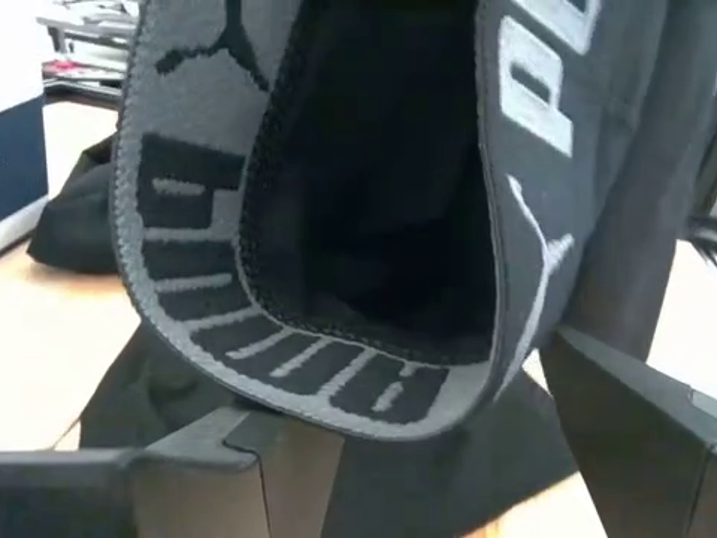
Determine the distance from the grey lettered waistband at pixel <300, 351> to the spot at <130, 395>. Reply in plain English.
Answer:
Around 16.7 cm.
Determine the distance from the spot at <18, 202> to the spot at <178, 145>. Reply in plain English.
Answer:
Around 30.6 cm.
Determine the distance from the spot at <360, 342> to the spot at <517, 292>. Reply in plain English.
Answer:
Around 4.2 cm.
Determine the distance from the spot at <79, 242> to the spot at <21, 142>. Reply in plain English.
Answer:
Around 7.3 cm.
